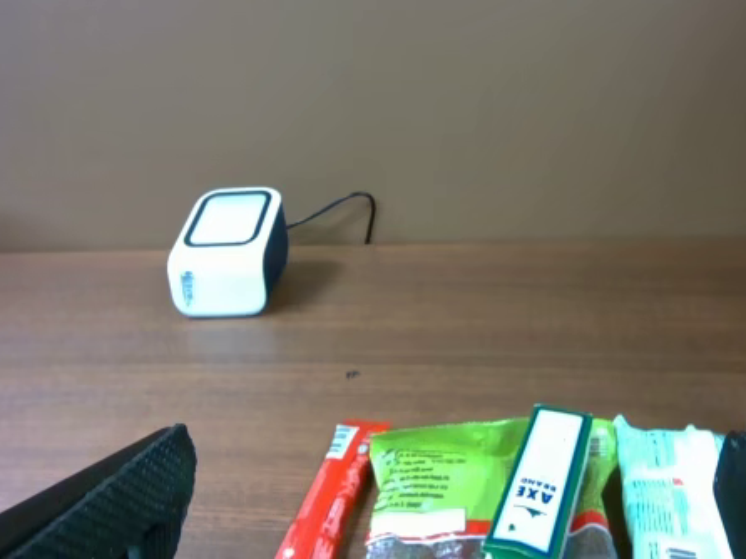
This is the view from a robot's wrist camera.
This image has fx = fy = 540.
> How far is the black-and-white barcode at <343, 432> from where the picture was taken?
~351 mm
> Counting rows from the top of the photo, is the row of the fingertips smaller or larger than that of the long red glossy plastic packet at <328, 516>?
Smaller
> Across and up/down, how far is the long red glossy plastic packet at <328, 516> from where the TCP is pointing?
Left 69 mm; down 177 mm
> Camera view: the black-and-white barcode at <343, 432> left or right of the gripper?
Left
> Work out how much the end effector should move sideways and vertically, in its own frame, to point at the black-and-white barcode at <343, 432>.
Left 73 mm; down 179 mm
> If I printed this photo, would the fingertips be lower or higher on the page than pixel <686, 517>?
Higher
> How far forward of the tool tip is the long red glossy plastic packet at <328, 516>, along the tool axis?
~134 mm
